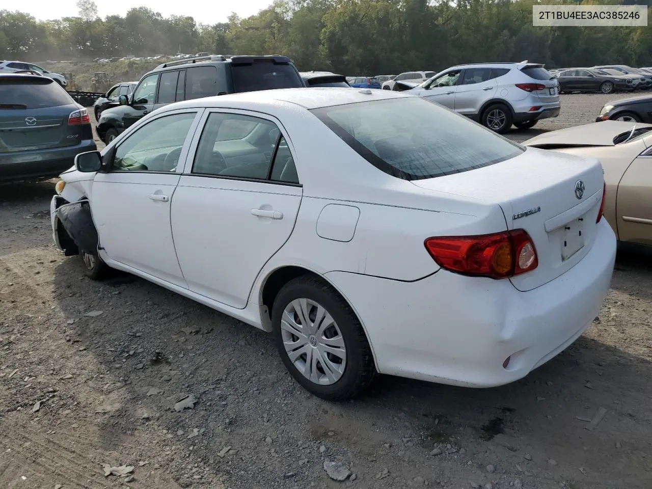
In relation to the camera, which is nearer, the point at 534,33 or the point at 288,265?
the point at 288,265

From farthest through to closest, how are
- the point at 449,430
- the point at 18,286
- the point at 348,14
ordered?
the point at 348,14 → the point at 18,286 → the point at 449,430

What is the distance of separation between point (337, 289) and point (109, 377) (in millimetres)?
1662

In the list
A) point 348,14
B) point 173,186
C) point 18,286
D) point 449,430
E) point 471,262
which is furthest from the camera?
point 348,14

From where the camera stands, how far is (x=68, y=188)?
4910 mm

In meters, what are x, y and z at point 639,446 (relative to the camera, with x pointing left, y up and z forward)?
(-1.45, -0.94, 2.63)

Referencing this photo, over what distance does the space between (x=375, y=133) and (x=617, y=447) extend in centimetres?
193

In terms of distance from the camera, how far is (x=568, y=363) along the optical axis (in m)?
3.37

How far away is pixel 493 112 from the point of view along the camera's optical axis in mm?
13391

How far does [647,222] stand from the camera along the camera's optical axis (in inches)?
175

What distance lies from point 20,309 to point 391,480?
336 cm

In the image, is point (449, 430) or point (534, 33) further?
point (534, 33)

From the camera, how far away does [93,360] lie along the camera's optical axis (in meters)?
3.66

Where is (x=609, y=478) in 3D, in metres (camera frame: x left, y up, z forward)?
(-1.22, -1.01, 2.45)

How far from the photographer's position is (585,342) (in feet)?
11.8

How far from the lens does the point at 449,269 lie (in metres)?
2.40

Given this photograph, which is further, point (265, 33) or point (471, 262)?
point (265, 33)

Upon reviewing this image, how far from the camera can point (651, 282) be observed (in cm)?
451

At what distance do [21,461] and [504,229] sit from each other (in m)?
2.52

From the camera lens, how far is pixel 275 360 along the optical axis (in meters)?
3.58

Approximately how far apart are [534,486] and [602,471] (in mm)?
333

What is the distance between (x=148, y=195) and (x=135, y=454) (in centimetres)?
176

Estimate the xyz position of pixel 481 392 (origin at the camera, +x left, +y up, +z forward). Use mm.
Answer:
(-862, -819, 3139)
